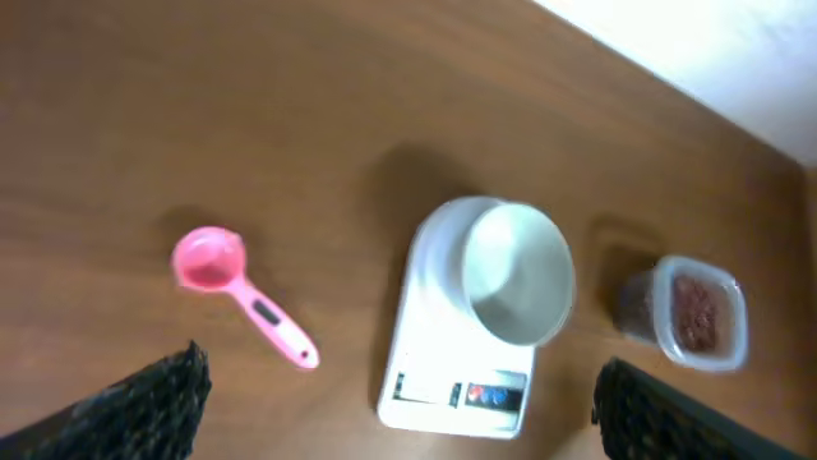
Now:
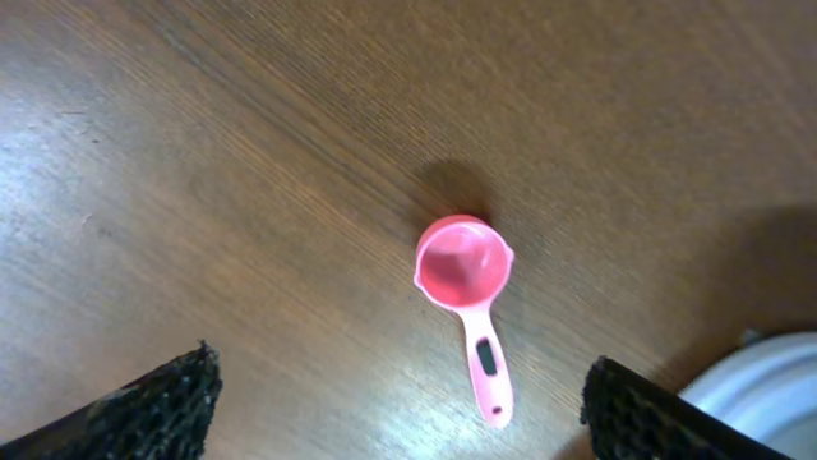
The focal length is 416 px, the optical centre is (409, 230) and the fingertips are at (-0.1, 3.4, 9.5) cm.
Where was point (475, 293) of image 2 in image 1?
[230, 271]
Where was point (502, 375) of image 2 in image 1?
[286, 322]
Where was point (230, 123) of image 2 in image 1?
out of view
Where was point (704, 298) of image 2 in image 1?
[378, 218]
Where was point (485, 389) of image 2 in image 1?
[279, 337]
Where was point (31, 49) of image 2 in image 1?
out of view
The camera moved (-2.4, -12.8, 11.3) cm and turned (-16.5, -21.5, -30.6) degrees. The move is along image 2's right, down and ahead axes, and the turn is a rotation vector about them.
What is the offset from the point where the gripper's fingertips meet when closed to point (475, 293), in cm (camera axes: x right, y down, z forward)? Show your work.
Same point in image 1: (230, 271)
Lens distortion: small
With the camera's turn undone = (230, 271) rotated by (16.5, 21.5, 30.6) degrees = (422, 103)
Disparity in y = 103 − 293 = -190 px
Pixels from centre = 103 − 230 = -127 px
Depth = (focal length × move down − pixels from centre × move ahead) ÷ disparity = (416 × (-12.8) − (-127) × 11.3) ÷ (-190) = (-5324.8 − (-1435.1)) ÷ (-190) = -3889.7 ÷ (-190) = 20.5 cm
Right of the camera = (x − centre x) × depth ÷ focal length = (475 − 409) × 20.5 ÷ 416 = 3.3 cm
Down from the camera = (y − centre y) × depth ÷ focal length = (293 − 230) × 20.5 ÷ 416 = 3.1 cm
Offset = (right, down, depth) − fingertips = (3.3, 3.1, 20.5) − (-0.1, 3.4, 9.5) = (3.4, -0.3, 11.0) cm
Is that point where the fingertips would close? no
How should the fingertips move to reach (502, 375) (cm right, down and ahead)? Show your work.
Same point in image 1: (286, 322)
Lens distortion: small
With the camera's turn undone = (286, 322) rotated by (16.5, 21.5, 30.6) degrees = (443, 172)
Disparity in y = 172 − 375 = -203 px
Pixels from centre = 172 − 230 = -58 px
Depth = (focal length × move down − pixels from centre × move ahead) ÷ disparity = (416 × (-12.8) − (-58) × 11.3) ÷ (-203) = (-5324.8 − (-655.4)) ÷ (-203) = -4669.4 ÷ (-203) = 23.0 cm
Right of the camera = (x − centre x) × depth ÷ focal length = (502 − 409) × 23.0 ÷ 416 = 5.1 cm
Down from the camera = (y − centre y) × depth ÷ focal length = (375 − 230) × 23.0 ÷ 416 = 8.0 cm
Offset = (right, down, depth) − fingertips = (5.1, 8.0, 23.0) − (-0.1, 3.4, 9.5) = (5.2, 4.6, 13.5) cm
Is that point where the fingertips would close? no
